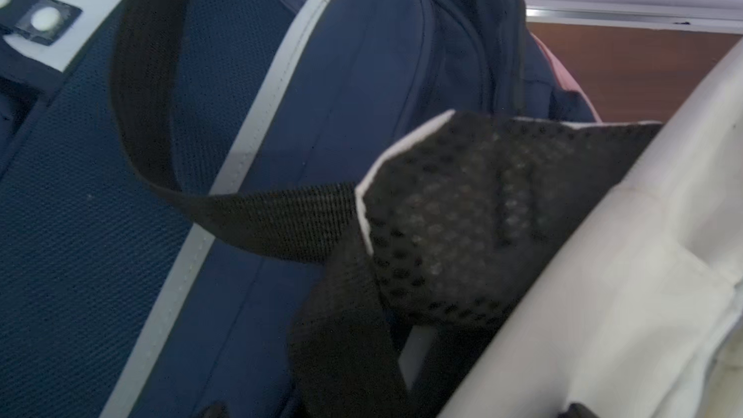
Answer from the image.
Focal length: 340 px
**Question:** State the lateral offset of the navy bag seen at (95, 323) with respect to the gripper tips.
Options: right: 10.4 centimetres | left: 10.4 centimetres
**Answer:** left: 10.4 centimetres

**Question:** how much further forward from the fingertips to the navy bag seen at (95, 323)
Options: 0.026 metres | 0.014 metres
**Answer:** 0.026 metres

